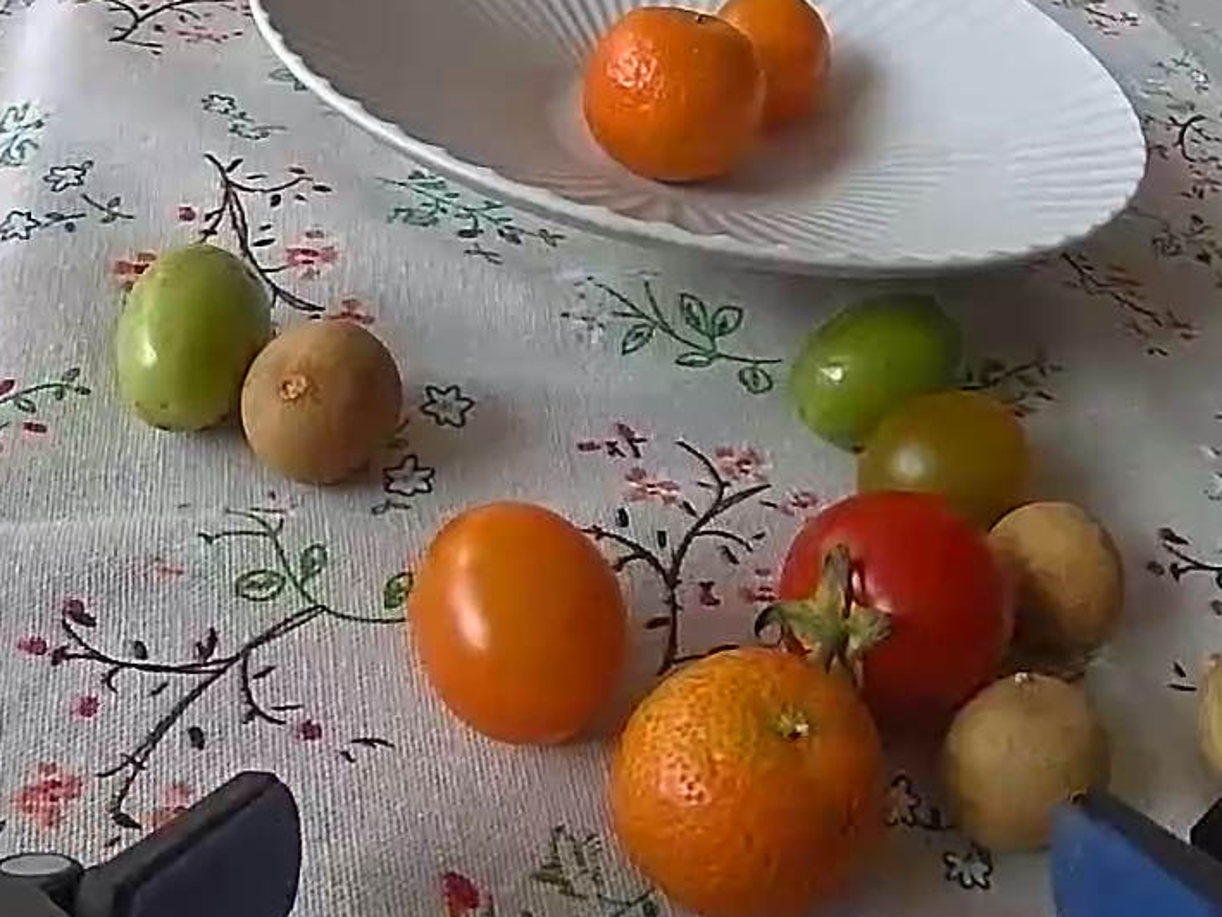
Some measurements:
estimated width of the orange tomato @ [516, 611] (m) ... 0.030
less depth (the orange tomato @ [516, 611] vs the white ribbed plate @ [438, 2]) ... orange tomato
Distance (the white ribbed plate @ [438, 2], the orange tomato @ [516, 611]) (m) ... 0.187
